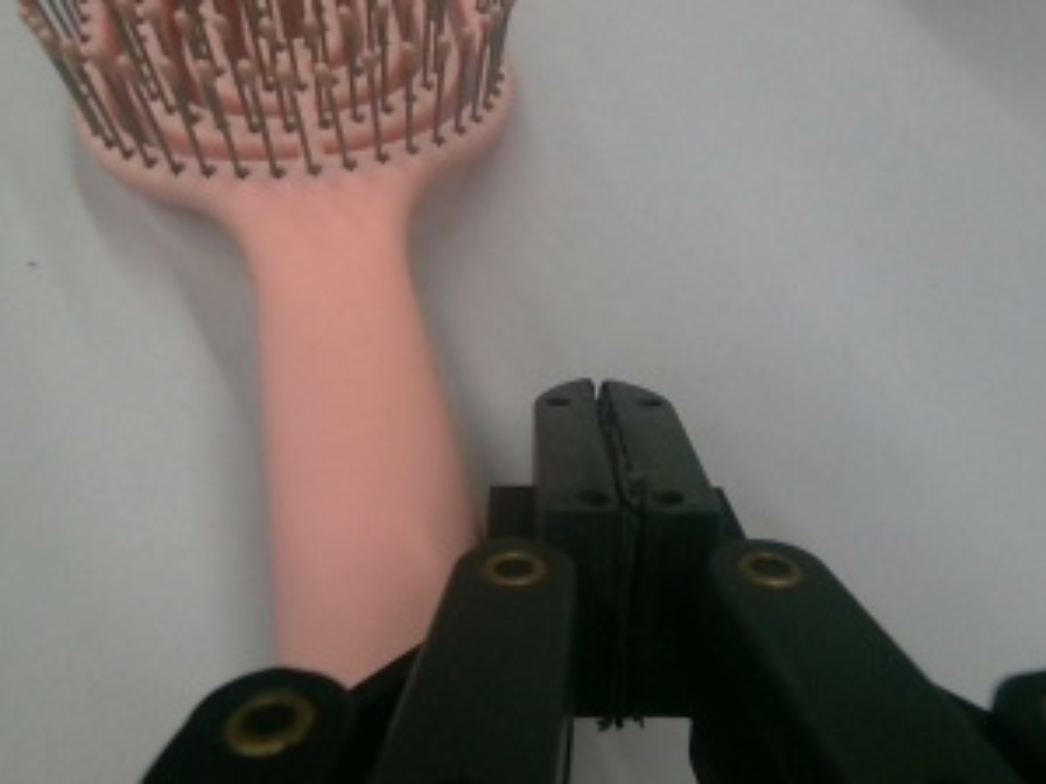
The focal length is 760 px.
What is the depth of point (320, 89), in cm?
11.0
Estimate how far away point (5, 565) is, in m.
0.100
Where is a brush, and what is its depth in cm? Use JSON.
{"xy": [288, 96], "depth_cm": 11.1}
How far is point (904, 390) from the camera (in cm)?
12.6
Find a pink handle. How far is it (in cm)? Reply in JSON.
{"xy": [369, 488], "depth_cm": 8.6}
